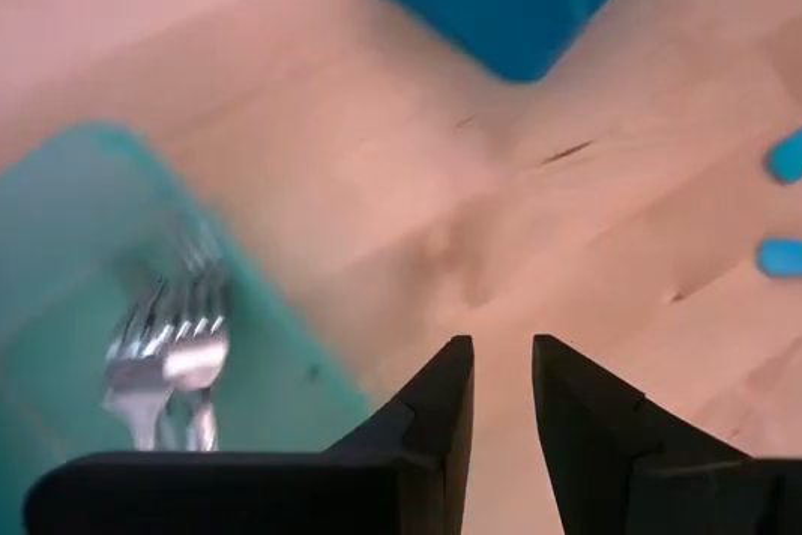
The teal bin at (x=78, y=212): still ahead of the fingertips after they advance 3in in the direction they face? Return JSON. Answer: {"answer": true}
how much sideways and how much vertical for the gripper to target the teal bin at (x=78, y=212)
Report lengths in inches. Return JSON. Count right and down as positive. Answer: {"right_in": -7.1, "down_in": -0.2}
